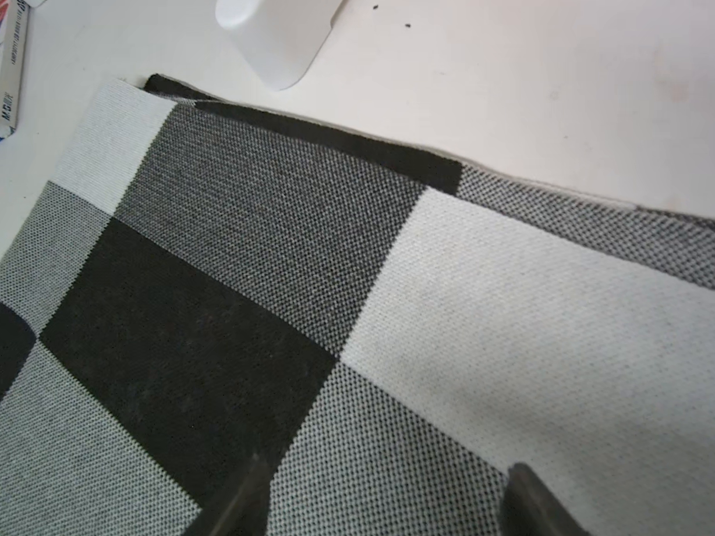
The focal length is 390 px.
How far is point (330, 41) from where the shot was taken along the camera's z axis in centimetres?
21.9

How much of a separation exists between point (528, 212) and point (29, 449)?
262 mm

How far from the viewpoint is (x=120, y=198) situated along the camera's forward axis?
23.8 cm

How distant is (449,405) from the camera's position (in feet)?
0.44

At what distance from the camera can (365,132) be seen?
19.0 cm

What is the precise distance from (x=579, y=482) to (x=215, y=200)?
0.19 metres

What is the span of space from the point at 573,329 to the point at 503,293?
0.02 meters

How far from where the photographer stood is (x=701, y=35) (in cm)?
14.1

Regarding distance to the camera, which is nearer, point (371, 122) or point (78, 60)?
point (371, 122)

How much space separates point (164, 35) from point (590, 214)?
307 millimetres

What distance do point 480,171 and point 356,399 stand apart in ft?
0.32

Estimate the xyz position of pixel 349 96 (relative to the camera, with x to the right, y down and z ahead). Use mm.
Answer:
(-4, -82, 201)

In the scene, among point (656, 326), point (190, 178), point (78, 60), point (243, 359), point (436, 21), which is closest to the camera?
point (656, 326)

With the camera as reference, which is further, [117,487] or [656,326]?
[117,487]

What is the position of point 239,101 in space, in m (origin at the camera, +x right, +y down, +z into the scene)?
(-0.069, -0.092, 0.234)

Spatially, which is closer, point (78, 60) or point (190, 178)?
point (190, 178)

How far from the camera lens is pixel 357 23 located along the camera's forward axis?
8.44 inches

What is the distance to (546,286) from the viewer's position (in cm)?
13.3

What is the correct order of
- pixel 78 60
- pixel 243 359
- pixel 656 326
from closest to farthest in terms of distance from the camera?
pixel 656 326
pixel 243 359
pixel 78 60

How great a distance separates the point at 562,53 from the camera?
0.16 m

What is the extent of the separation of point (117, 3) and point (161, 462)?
35.3 centimetres

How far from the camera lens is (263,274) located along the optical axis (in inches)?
7.15

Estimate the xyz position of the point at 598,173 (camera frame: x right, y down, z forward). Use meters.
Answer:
(0.091, -0.033, 0.142)
